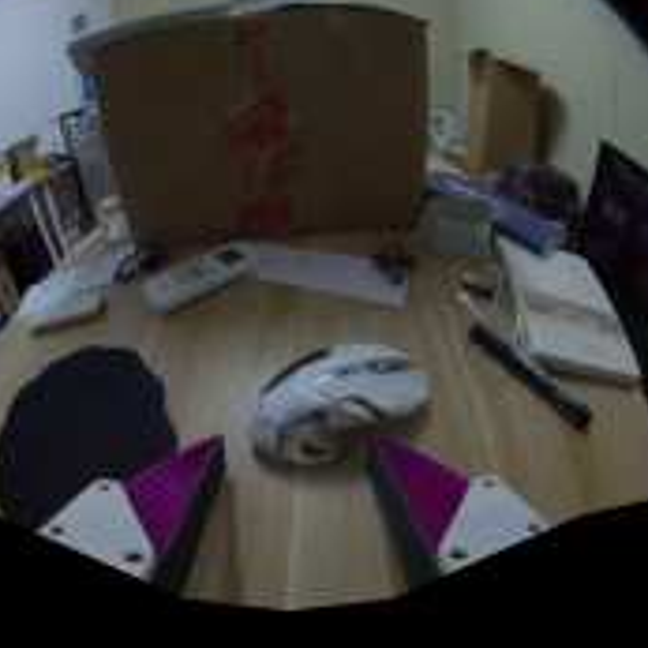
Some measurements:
Out of the spot at (421, 466) and the spot at (103, 316), which one is the farther away? Reply in plain English.
Answer: Farther: the spot at (103, 316)
how much deeper in the frame is the spot at (103, 125) than the spot at (301, 530)
Reply in plain English.
Answer: My estimate is 0.112 metres.
What is the range offset of the spot at (50, 222) behind the spot at (43, 350)? Reply in plain English.
Answer: by 1.397 metres
How far is the spot at (103, 125) located from the spot at (103, 316)? Reply in plain English.
Answer: They're about 0.242 metres apart.
Can you measure the spot at (297, 559) to the spot at (301, 530)? Reply in plain English.
Answer: Roughly 0.020 metres in a straight line.
